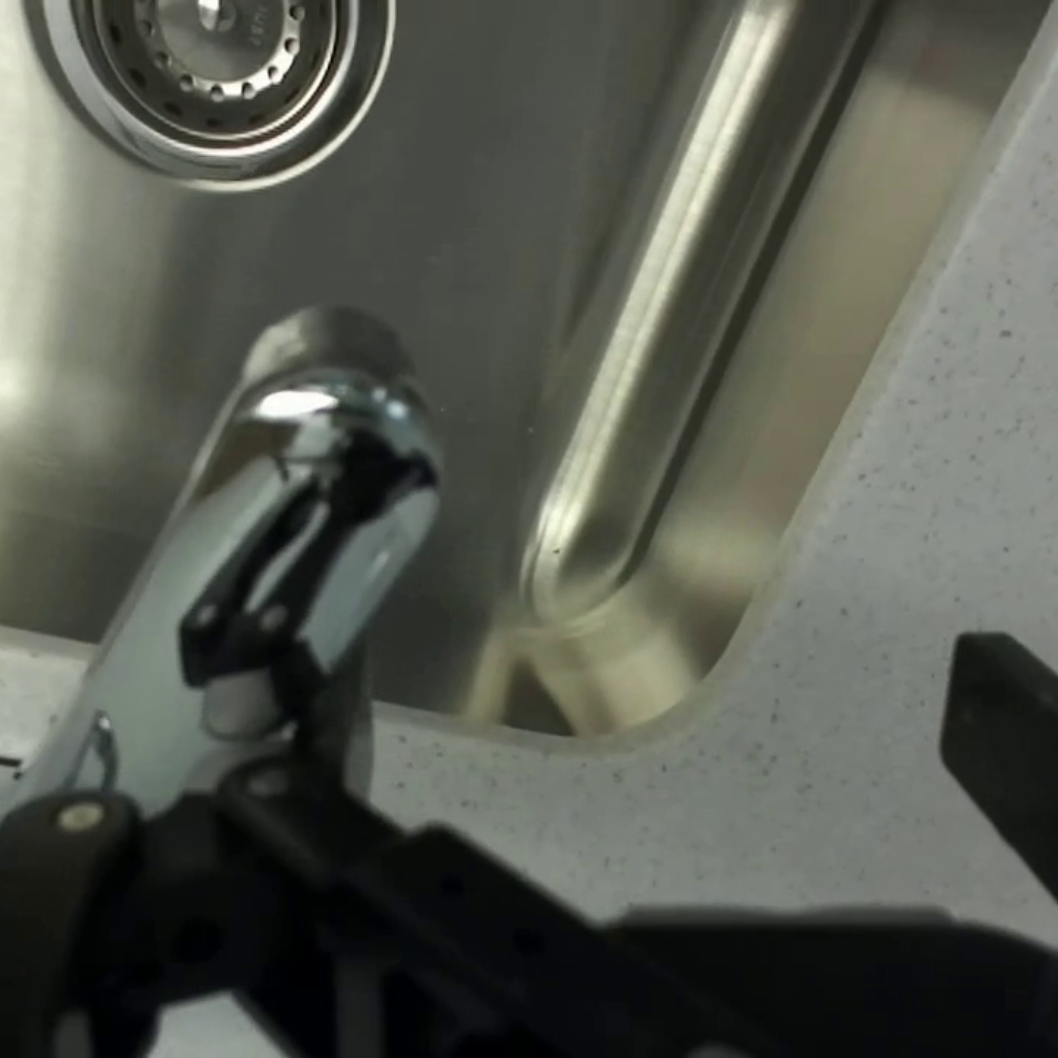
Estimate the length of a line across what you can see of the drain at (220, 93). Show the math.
Real span ~ 10.5 cm
Opposite edges: (65, 93), (373, 93)
Apparent span = 373 - 65 = 308 px
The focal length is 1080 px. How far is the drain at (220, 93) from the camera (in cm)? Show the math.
Depth = focal length * real span / apparent span = 1080 * 10.5 / 308 = 36.8 cm
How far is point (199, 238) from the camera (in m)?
0.392
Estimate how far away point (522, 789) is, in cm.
32.1
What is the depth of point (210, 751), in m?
0.147
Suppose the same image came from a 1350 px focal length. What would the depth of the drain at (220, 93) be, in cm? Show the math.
Depth = focal length * real span / apparent span = 1350 * 10.5 / 308 = 46.0 cm
